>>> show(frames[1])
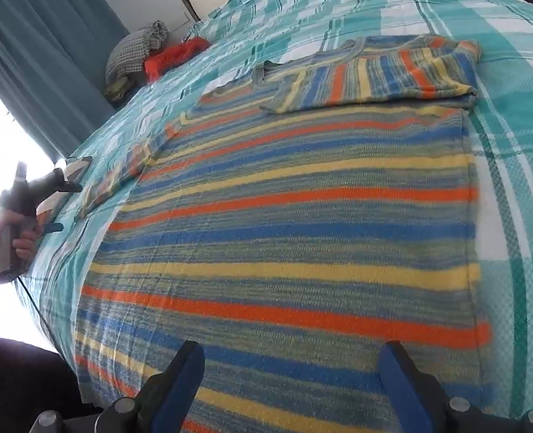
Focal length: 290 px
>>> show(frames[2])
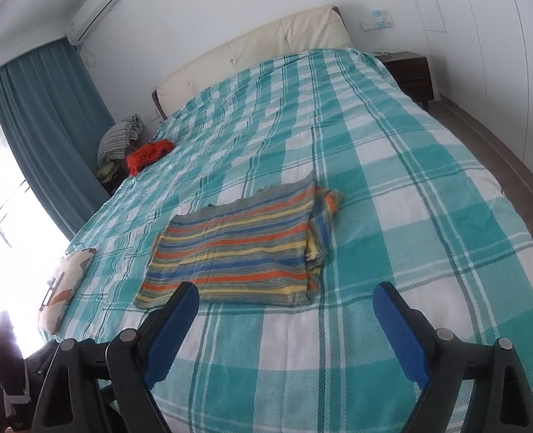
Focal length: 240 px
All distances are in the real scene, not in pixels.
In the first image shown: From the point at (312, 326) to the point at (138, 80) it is two hundred fifty-nine centimetres.
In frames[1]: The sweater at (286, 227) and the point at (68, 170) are seventy-eight centimetres apart.
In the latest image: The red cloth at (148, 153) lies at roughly one hundred forty-nine centimetres from the camera.
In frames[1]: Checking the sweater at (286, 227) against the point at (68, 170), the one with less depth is the sweater at (286, 227).
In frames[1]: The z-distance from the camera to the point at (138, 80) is two hundred twelve centimetres.
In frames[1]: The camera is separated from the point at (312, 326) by thirteen centimetres.
